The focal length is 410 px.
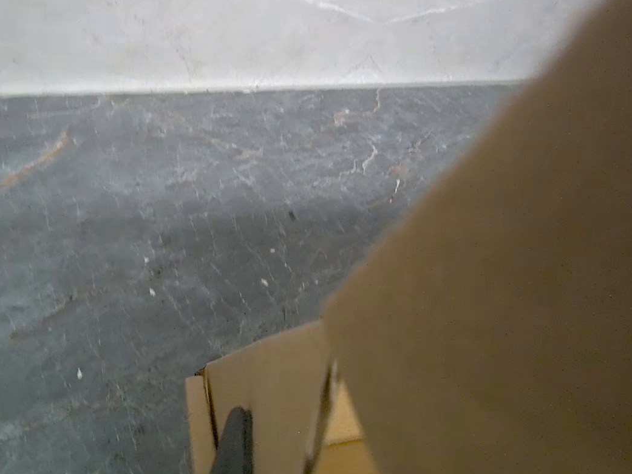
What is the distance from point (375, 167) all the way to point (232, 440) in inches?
12.77

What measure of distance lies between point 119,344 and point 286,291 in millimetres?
107

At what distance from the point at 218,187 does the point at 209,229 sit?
4.4 centimetres

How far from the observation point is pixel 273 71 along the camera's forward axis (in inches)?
17.90

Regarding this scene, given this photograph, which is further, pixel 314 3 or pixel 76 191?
pixel 314 3

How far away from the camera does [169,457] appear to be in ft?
0.643

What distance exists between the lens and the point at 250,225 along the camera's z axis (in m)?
0.302

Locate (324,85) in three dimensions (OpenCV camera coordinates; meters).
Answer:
(0.008, -0.174, 0.495)

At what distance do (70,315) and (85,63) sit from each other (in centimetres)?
26.0

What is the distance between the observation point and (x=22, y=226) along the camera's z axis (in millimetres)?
249

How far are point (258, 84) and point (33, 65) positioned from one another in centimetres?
22.1

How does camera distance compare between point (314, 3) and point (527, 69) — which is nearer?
point (314, 3)

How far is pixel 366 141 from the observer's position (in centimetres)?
40.9

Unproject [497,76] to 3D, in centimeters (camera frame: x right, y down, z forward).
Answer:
(25.7, -21.8, 61.6)

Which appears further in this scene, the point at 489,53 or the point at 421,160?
the point at 489,53

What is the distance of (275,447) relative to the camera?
0.247ft

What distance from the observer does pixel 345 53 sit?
0.479 meters

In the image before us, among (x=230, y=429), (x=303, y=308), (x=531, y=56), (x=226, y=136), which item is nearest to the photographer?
(x=230, y=429)

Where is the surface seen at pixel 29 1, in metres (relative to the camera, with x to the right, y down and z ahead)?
(-0.247, -0.190, 0.309)

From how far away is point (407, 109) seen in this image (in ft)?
1.535

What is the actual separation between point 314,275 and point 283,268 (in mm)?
22

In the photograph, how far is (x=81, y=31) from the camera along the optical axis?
343 mm

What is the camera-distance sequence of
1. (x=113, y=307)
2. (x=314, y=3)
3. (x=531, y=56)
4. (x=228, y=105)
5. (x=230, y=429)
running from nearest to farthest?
(x=230, y=429)
(x=113, y=307)
(x=228, y=105)
(x=314, y=3)
(x=531, y=56)
